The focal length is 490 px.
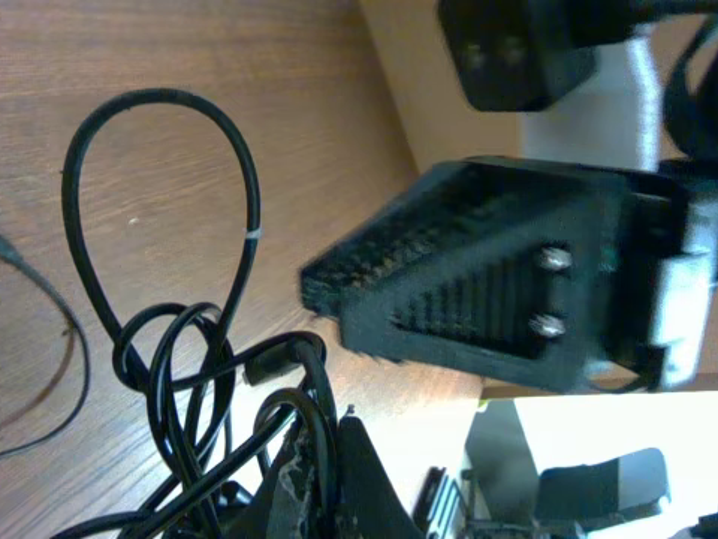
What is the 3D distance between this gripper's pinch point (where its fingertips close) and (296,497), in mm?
32

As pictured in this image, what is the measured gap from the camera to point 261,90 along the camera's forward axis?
55.1cm

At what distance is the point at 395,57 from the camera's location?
2.871ft

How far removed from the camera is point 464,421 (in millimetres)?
873

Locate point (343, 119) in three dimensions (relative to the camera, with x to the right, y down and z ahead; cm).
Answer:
(-2.4, -22.1, 71.4)

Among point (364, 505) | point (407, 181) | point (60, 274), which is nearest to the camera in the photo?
point (364, 505)

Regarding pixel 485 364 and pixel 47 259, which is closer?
pixel 485 364

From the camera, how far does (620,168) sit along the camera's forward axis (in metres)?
0.162

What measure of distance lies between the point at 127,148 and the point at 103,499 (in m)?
0.258

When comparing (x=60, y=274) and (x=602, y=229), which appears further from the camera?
(x=60, y=274)

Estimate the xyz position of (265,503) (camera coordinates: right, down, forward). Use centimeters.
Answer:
(-1.2, 3.0, 6.2)

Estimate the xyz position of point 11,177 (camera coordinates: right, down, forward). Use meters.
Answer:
(-0.223, -0.059, 0.299)

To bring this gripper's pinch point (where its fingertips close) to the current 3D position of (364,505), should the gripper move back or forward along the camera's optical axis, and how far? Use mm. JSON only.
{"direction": "back", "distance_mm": 33}

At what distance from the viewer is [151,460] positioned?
0.343 meters

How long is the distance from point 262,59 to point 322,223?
0.678 ft

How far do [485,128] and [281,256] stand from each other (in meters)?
0.502

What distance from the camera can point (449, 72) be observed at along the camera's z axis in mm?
849

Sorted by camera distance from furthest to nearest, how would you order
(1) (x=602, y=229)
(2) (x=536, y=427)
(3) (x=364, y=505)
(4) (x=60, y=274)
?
(2) (x=536, y=427)
(4) (x=60, y=274)
(1) (x=602, y=229)
(3) (x=364, y=505)

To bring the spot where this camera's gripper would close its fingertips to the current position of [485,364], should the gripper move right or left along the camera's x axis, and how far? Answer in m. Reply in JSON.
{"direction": "right", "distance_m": 0.043}

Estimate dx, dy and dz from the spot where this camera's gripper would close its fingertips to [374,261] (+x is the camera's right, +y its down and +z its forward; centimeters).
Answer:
(1.0, -3.6, 5.4)

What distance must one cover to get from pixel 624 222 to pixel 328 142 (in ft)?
1.804

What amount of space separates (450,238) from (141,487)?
30.6 cm

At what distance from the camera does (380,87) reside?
859 millimetres

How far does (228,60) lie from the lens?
0.512 meters

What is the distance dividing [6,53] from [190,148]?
0.155 m

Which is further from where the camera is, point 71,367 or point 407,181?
point 407,181

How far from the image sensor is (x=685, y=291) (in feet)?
0.466
